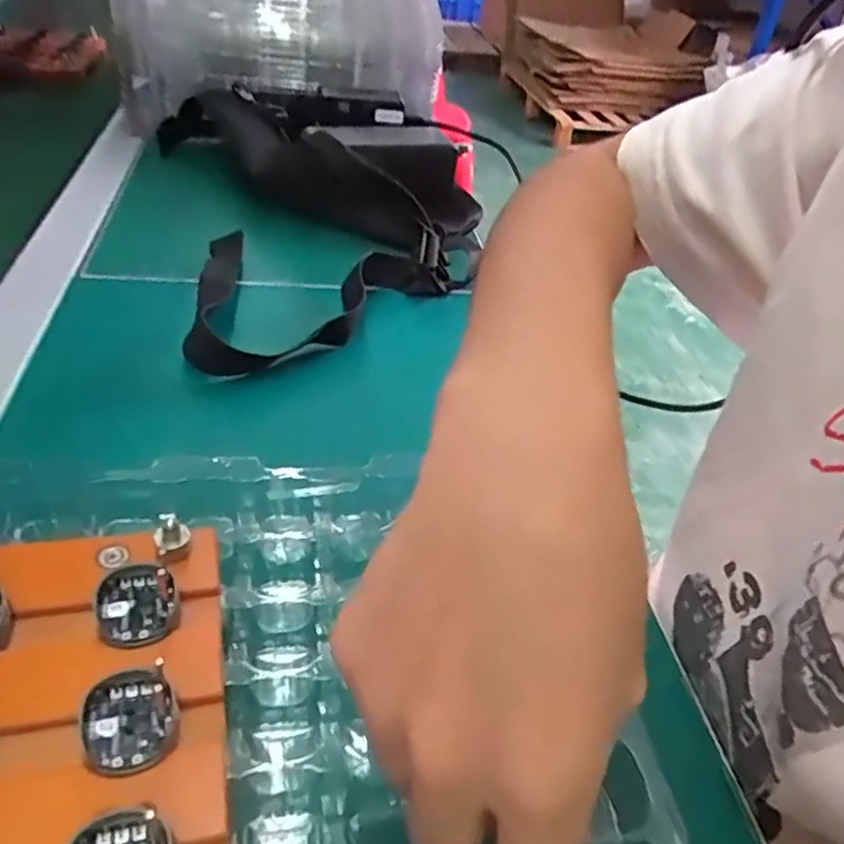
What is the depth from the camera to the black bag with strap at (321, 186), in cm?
56.6
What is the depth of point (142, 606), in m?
0.232
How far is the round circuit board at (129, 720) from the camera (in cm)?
20.5
